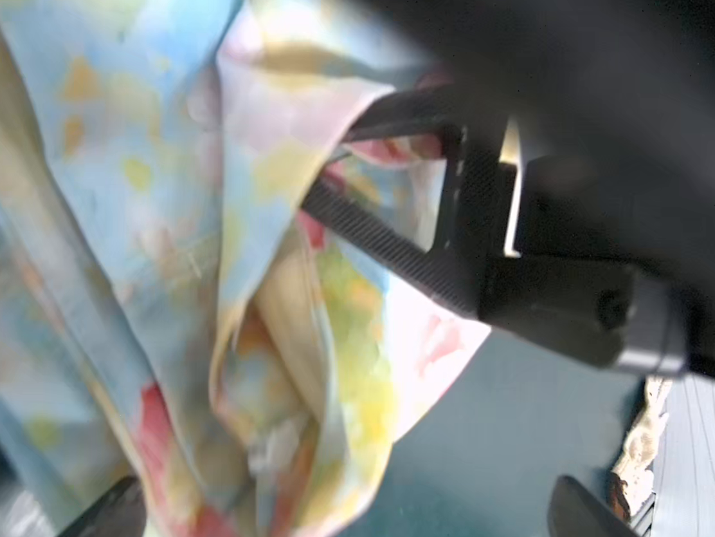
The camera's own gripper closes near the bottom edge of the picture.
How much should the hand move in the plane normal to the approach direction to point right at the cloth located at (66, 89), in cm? Left by 5.8 cm; up by 7.7 cm
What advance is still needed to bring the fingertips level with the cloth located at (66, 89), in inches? 1.4 in
